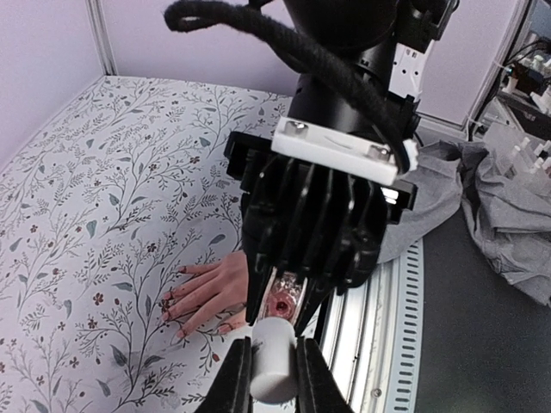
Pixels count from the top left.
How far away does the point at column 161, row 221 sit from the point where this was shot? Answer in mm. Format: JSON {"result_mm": 410}
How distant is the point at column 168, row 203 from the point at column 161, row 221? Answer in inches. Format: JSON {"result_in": 1.4}
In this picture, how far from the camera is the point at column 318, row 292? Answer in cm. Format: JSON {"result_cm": 15.0}
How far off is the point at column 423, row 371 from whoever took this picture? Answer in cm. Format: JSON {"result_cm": 28.8}
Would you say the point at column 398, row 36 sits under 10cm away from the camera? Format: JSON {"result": false}
